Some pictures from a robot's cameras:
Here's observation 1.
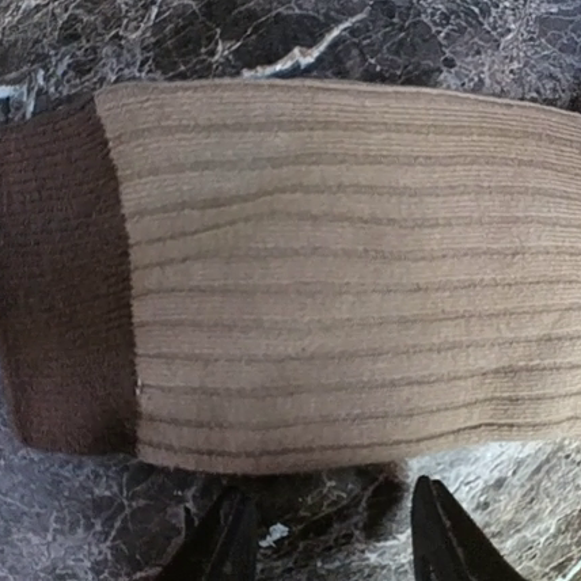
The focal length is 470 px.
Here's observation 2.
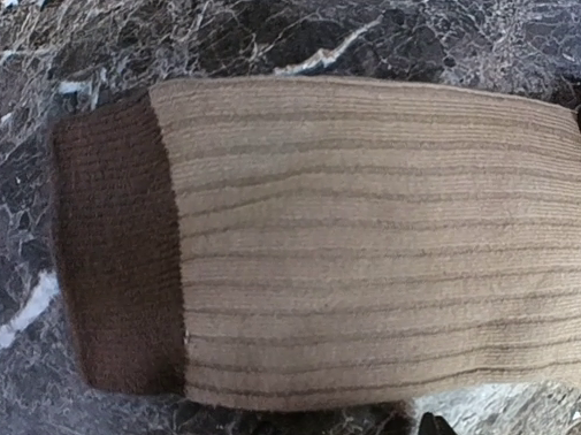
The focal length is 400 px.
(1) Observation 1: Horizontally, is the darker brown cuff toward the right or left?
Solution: left
